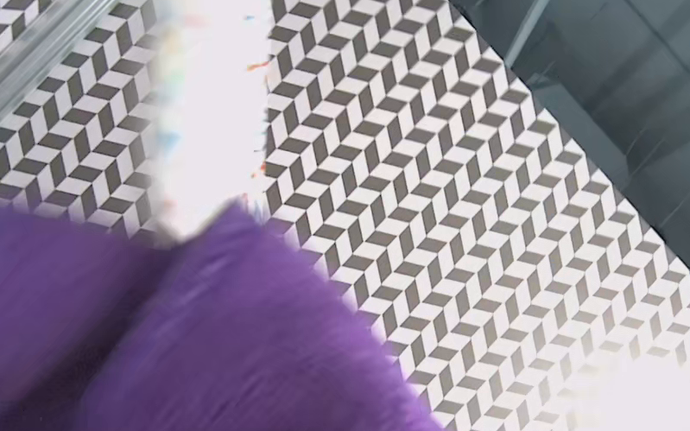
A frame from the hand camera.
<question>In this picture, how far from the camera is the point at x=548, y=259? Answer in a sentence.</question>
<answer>Its depth is about 0.707 m.</answer>
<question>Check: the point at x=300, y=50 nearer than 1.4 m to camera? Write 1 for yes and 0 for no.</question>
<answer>1</answer>
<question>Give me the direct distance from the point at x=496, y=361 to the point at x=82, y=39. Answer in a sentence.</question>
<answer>It comes to 0.616 m.</answer>
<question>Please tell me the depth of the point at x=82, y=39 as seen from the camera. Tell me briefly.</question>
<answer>0.726 m.</answer>
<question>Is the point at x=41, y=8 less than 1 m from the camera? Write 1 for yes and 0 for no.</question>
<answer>1</answer>
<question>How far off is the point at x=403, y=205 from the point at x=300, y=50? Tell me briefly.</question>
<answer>Straight line: 0.209 m.</answer>
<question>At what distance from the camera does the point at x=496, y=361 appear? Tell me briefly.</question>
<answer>Roughly 0.682 m from the viewpoint.</answer>
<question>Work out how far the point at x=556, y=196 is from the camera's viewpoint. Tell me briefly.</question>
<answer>Approximately 0.719 m.</answer>
